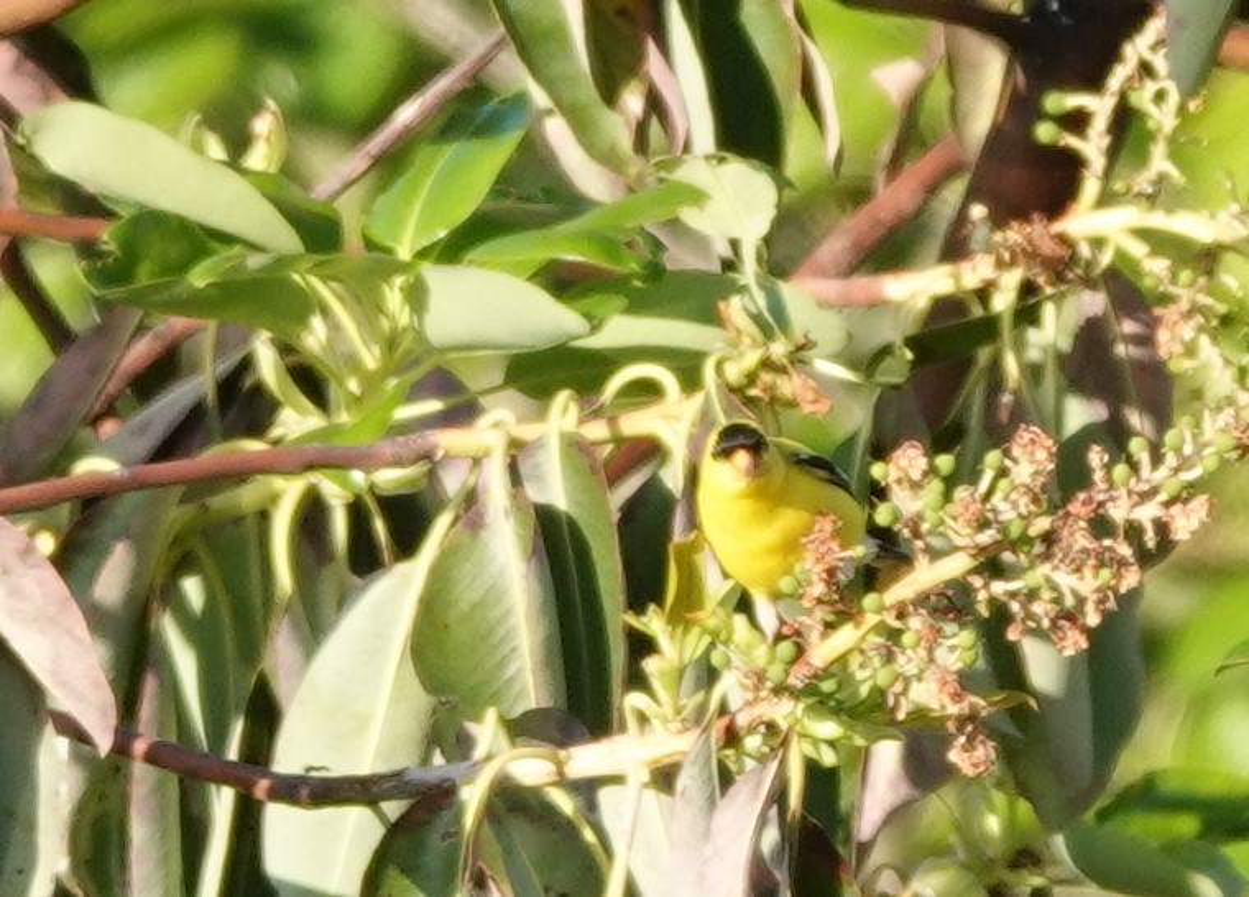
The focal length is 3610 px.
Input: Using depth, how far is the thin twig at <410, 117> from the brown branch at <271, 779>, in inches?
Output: 14.2
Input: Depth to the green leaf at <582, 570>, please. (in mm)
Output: 1061
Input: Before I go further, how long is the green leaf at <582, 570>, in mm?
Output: 88
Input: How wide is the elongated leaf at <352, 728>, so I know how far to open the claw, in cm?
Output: 4.2
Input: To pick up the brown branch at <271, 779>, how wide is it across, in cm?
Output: 0.8
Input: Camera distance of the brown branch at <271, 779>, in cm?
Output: 97.9
